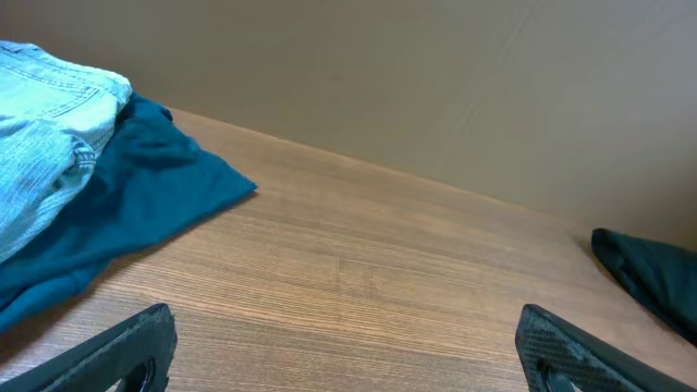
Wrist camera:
<question>In 3D, how far are the fingertips from the navy garment located at (142, 196)? Give it in meters.</question>
<answer>~0.324 metres</answer>
<question>In 3D, how far are the fingertips from the shorts located at (44, 131)? Give it in meters.</question>
<answer>~0.329 metres</answer>
